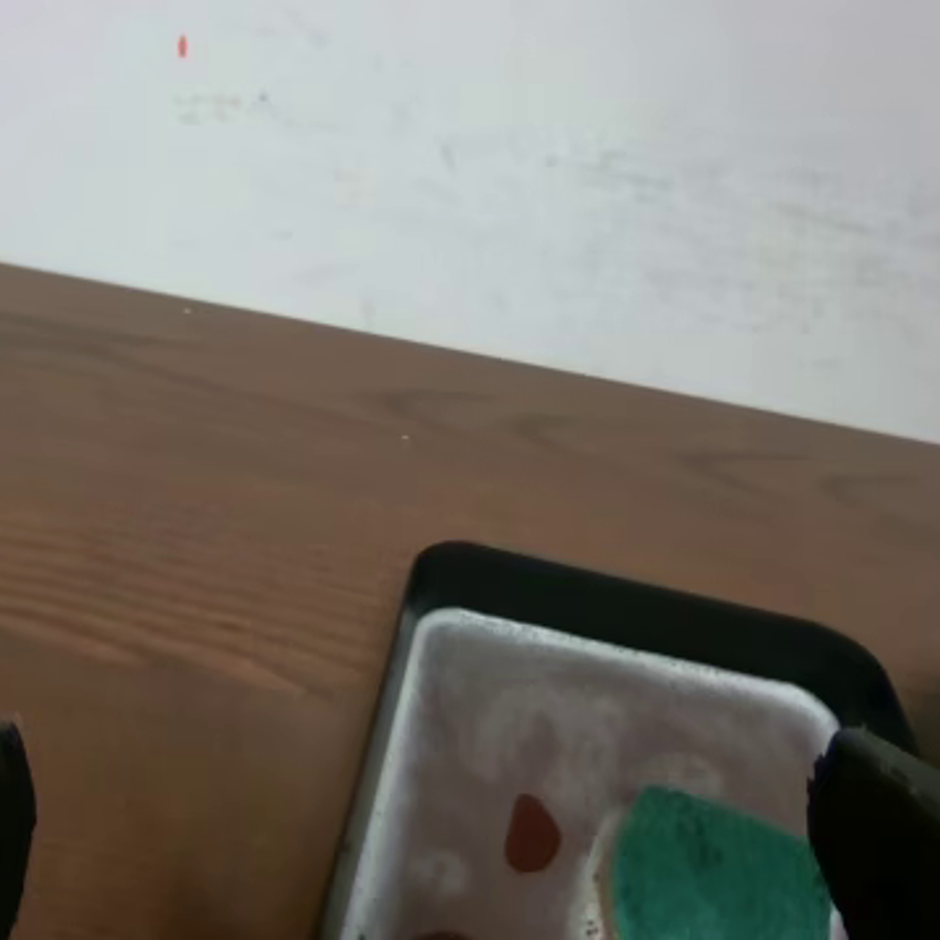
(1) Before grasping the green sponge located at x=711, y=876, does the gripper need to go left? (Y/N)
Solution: N
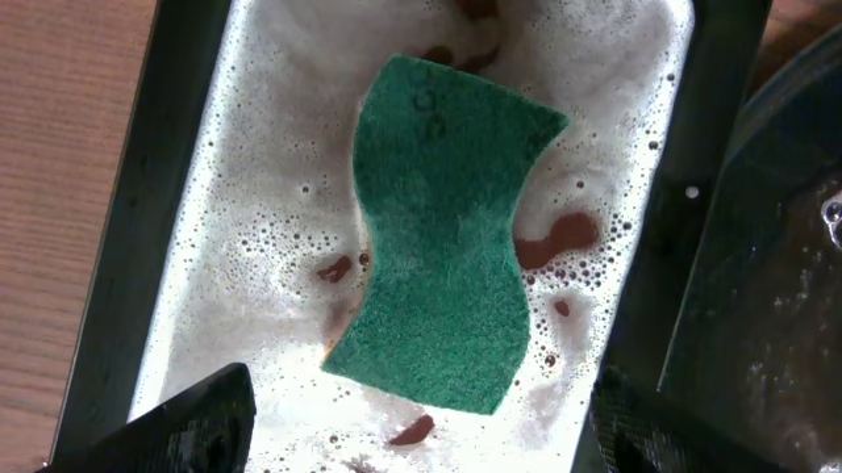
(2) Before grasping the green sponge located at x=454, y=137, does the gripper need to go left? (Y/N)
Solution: N
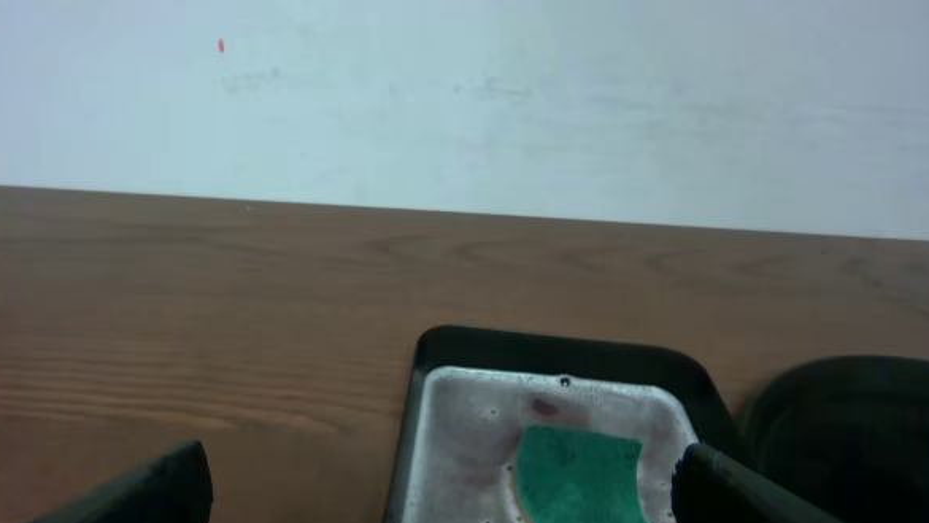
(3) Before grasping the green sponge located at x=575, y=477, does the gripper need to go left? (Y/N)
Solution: N
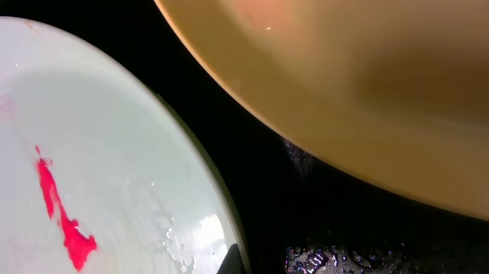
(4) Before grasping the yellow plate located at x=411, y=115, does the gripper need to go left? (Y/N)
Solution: N
